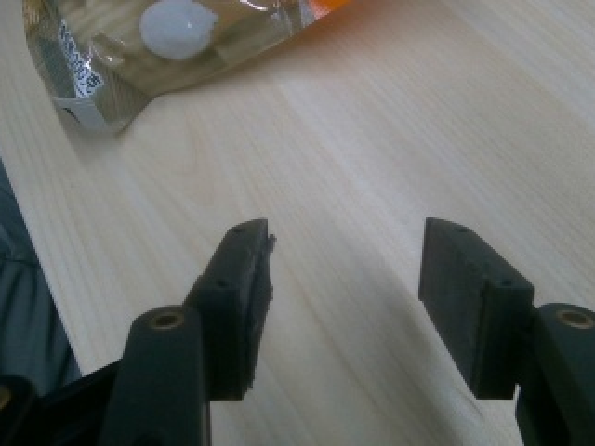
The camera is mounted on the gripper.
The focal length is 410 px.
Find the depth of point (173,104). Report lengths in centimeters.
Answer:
Close to 17.1 cm.
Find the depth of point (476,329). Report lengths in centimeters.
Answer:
Close to 7.3 cm.
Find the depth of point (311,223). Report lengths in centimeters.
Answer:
Close to 14.1 cm.
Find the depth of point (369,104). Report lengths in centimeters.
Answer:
Close to 15.8 cm.
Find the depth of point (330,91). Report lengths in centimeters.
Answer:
Close to 16.3 cm.
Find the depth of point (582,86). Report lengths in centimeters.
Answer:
Close to 14.9 cm.
